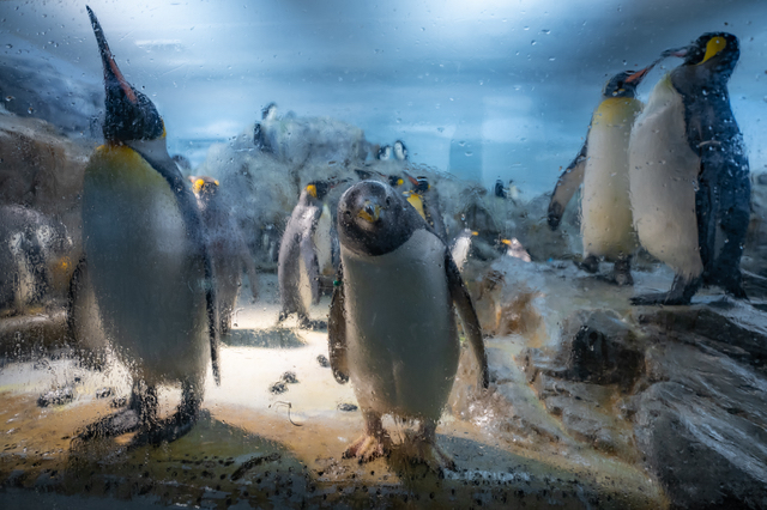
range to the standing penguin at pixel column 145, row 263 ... 1.008 meters
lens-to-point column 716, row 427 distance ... 0.859 meters
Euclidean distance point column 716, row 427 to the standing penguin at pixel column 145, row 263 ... 1.147 meters
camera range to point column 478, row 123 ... 0.910 meters
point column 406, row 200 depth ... 0.944 meters
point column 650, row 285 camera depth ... 0.909 meters
